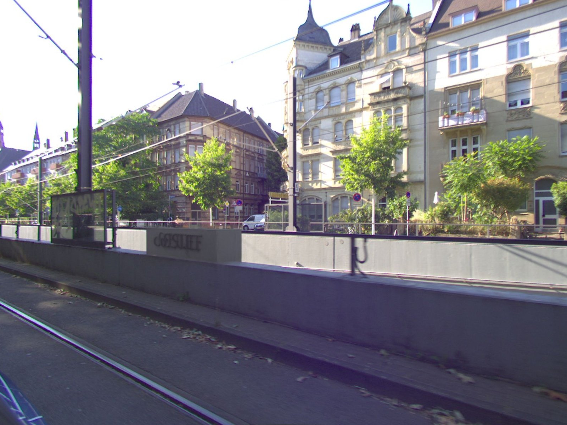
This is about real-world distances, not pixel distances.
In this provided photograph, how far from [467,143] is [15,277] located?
28.9 meters

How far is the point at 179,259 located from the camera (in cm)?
1893

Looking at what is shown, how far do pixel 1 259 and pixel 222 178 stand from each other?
21039mm

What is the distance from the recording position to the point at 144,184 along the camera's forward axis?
56.7 metres

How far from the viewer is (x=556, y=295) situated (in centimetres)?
881

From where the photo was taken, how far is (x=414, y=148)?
29.9 meters

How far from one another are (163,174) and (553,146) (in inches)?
1863

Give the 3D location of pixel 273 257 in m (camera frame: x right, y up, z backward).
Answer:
(-0.43, -1.83, -14.74)

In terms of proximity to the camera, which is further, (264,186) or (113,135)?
(264,186)

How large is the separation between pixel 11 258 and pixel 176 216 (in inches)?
1619

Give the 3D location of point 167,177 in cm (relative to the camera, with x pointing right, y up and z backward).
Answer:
(-1733, 514, -5315)

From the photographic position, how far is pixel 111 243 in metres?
7.19

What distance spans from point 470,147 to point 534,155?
4632 millimetres

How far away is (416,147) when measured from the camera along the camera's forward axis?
29.7 meters

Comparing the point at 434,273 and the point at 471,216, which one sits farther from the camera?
the point at 471,216

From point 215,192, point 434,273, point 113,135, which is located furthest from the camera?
point 113,135

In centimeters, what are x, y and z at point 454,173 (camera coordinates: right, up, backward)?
(1097, 248, -2262)

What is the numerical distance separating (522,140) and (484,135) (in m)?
2.89

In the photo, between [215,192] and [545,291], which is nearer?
[545,291]

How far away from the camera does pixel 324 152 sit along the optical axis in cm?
3569

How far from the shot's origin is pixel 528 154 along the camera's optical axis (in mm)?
23370

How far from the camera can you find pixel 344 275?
12.6 m

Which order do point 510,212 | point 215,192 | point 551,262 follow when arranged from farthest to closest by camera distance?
point 215,192, point 510,212, point 551,262
